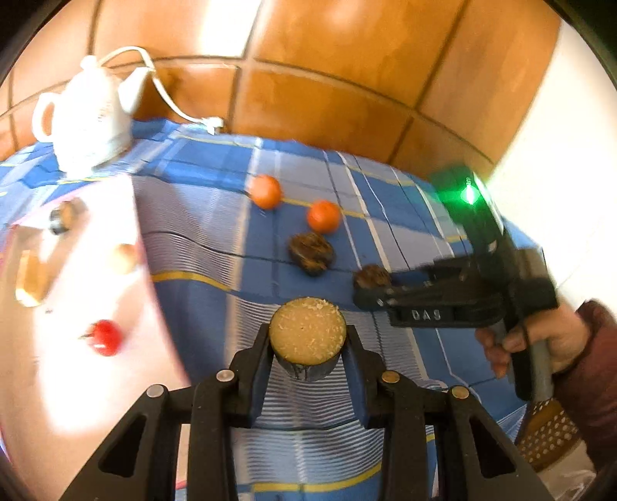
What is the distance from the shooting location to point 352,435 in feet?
0.420

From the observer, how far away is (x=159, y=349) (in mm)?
136

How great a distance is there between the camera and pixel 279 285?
0.697 ft

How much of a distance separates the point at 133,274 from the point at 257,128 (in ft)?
1.323

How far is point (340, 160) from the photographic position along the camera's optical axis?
0.436 metres

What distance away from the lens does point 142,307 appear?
0.491 ft

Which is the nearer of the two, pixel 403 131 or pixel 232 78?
pixel 232 78

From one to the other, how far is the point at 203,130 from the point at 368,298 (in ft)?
1.441

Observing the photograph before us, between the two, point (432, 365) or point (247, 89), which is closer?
point (432, 365)

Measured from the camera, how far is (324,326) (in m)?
0.107

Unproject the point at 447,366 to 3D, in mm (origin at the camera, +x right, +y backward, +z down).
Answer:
(145, -199, 101)

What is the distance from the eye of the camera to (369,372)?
0.258 feet

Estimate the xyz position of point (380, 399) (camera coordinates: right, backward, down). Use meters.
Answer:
(0.024, -0.067, 0.043)

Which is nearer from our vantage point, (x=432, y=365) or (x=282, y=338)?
(x=282, y=338)

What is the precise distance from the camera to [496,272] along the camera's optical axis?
10.9 centimetres

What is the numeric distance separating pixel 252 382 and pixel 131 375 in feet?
0.380

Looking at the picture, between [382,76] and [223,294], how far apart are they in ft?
1.661
